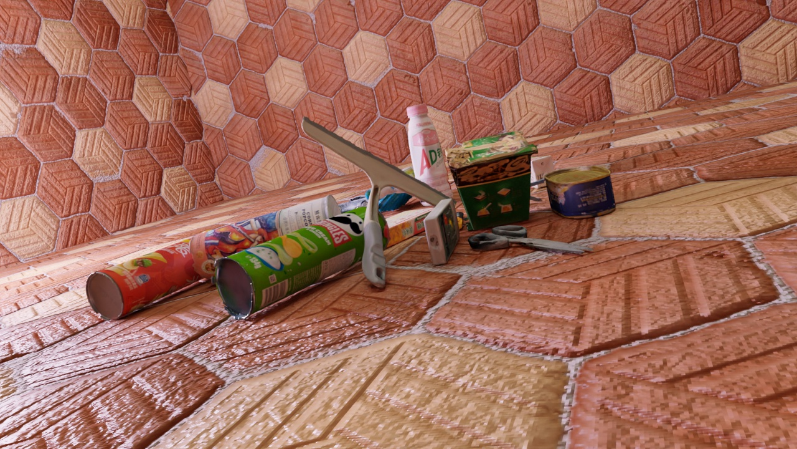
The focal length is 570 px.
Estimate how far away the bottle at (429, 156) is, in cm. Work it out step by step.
Edges: (420, 104), (438, 191)
Real size parallel to the image plane ~ 17.7 cm
Apparent size = sqrt((438 - 420)**2 + (191 - 104)**2) = 89 px
Distance = focal length * real size / apparent size = 570 * 17.7 / 89 = 113.4 cm
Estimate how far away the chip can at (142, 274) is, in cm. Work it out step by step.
Edges: (88, 301), (193, 262)
Real size parallel to the image plane ~ 16.5 cm
Apparent size = sqrt((193 - 88)**2 + (301 - 262)**2) = 112 px
Distance = focal length * real size / apparent size = 570 * 16.5 / 112 = 84.0 cm
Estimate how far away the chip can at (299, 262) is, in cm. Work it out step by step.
Edges: (218, 293), (364, 238)
Real size parallel to the image plane ~ 18.7 cm
Apparent size = sqrt((364 - 218)**2 + (293 - 238)**2) = 156 px
Distance = focal length * real size / apparent size = 570 * 18.7 / 156 = 68.3 cm
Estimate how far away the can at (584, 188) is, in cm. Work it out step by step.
Edges: (547, 192), (613, 192)
Real size parallel to the image plane ~ 8.9 cm
Apparent size = 613 - 547 = 66 px
Distance = focal length * real size / apparent size = 570 * 8.9 / 66 = 76.9 cm
